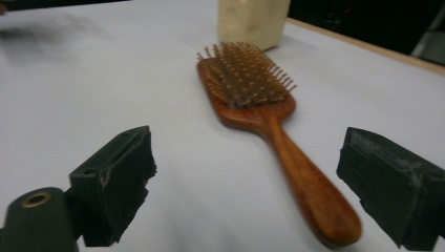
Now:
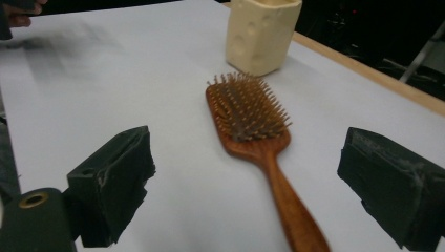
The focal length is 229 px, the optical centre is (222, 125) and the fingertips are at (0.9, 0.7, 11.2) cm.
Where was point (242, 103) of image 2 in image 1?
[237, 65]
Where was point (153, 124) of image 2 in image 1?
[140, 100]
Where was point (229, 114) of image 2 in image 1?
[222, 78]
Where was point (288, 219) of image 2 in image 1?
[301, 187]
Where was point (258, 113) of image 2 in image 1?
[256, 74]
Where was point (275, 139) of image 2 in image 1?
[278, 104]
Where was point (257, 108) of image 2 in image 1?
[255, 69]
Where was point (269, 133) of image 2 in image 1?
[270, 97]
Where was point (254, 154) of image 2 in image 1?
[255, 121]
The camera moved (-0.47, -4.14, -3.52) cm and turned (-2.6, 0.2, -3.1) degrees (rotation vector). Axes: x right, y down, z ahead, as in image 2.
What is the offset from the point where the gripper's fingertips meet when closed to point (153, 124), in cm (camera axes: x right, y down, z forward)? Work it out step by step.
Same point in image 1: (140, 100)
Lens distortion: small
With the camera's turn undone = (140, 100) rotated by (2.6, -0.2, 3.1) degrees = (140, 85)
Parallax in y = 85 - 124 = -39 px
Pixels from centre = 85 - 125 = -40 px
Depth = (focal length * move down - pixels from centre * move ahead) / parallax = (229 * (-4.14) - (-40) * (-3.52)) / (-39) = (-948.06 - 140.8) / (-39) = -1088.86 / (-39) = 27.9 cm
Right of the camera = (x - centre x) * depth / focal length = (153 - 222) * 27.9 / 229 = -8.4 cm
Down from the camera = (y - centre y) * depth / focal length = (124 - 125) * 27.9 / 229 = -0.1 cm
From the fingertips = (right, down, depth) - fingertips = (-8.4, -0.1, 27.9) - (0.9, 0.7, 11.2) = (-9.3, -0.8, 16.7) cm
Would the fingertips close on that exact spot? no
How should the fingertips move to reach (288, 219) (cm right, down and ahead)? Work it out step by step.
Same point in image 1: (301, 187)
Lens distortion: small
With the camera's turn undone = (301, 187) rotated by (2.6, -0.2, 3.1) degrees = (296, 180)
Parallax in y = 180 - 219 = -39 px
Pixels from centre = 180 - 125 = 55 px
Depth = (focal length * move down - pixels from centre * move ahead) / parallax = (229 * (-4.14) - 55 * (-3.52)) / (-39) = (-948.06 - (-193.6)) / (-39) = -754.46 / (-39) = 19.3 cm
Right of the camera = (x - centre x) * depth / focal length = (288 - 222) * 19.3 / 229 = 5.6 cm
Down from the camera = (y - centre y) * depth / focal length = (219 - 125) * 19.3 / 229 = 7.9 cm
From the fingertips = (right, down, depth) - fingertips = (5.6, 7.9, 19.3) - (0.9, 0.7, 11.2) = (4.7, 7.2, 8.1) cm
Would the fingertips close on that exact spot? no
